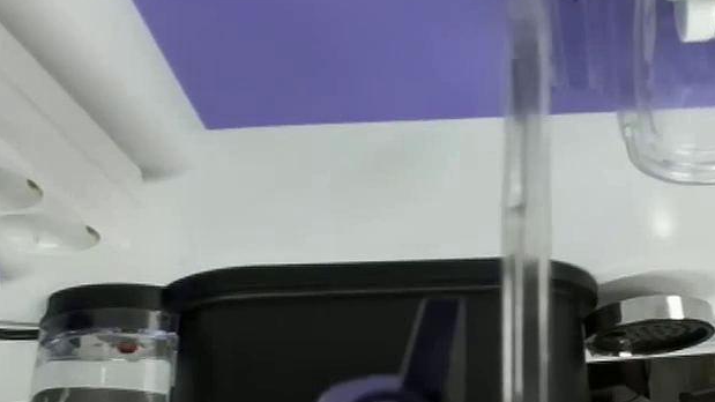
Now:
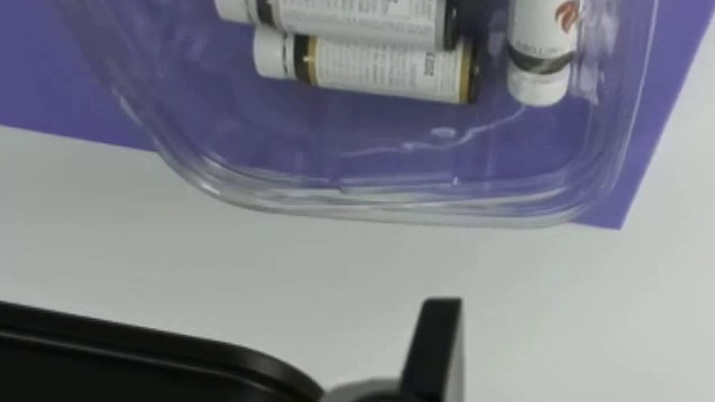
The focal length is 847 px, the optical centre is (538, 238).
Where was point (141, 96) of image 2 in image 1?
[501, 70]
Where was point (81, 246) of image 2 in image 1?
[390, 206]
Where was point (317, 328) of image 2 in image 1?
[608, 230]
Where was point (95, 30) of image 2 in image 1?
[471, 20]
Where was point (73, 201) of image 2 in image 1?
[394, 171]
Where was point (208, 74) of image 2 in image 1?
[584, 38]
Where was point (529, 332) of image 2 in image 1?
out of view
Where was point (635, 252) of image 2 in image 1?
out of view
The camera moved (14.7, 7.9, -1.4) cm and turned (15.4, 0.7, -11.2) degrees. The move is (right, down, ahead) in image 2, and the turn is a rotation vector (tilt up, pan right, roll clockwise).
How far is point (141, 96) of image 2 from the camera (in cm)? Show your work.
Same point in image 1: (501, 70)
Lens distortion: small
Corrected for the turn = (501, 70) rotated by (-15.4, -0.7, 11.2) degrees = (502, 294)
Disparity in x = 502 - 141 = 361 px
Pixels from centre = 502 - 538 = -36 px
Depth = (focal length * move right - pixels from centre * move ahead) / disparity = (847 * 14.7 - (-36) * (-1.4)) / 361 = (12450.9 - 50.4) / 361 = 12400.5 / 361 = 34.4 cm
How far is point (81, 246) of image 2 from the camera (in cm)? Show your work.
Same point in image 1: (390, 206)
Lens distortion: small
Corrected for the turn = (390, 206) rotated by (-15.4, -0.7, 11.2) degrees = (363, 406)
Disparity in x = 363 - 81 = 282 px
Pixels from centre = 363 - 538 = -175 px
Depth = (focal length * move right - pixels from centre * move ahead) / disparity = (847 * 14.7 - (-175) * (-1.4)) / 282 = (12450.9 - 245) / 282 = 12205.9 / 282 = 43.3 cm
